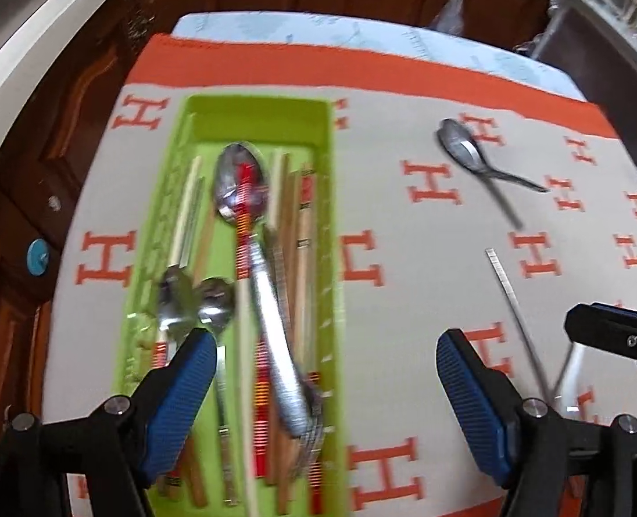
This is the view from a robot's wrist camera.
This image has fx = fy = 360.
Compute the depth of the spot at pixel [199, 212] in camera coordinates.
25.2 cm
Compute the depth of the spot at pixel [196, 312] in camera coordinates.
20.7 cm
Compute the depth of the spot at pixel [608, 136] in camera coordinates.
39.4 cm
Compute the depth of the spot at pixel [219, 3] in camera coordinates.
77.8 cm
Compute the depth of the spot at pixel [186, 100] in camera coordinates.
24.5 cm
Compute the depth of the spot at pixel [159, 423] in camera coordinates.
7.4 cm
